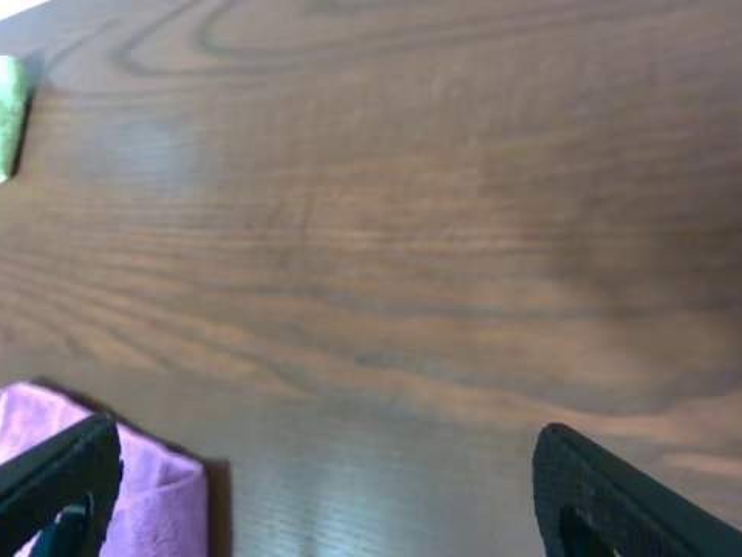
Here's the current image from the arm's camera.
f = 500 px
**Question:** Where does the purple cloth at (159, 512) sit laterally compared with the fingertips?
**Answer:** Close to 79 mm to the left.

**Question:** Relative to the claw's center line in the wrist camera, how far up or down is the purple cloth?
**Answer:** It's 130 mm down.

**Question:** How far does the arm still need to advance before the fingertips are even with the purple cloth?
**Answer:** About 97 mm.

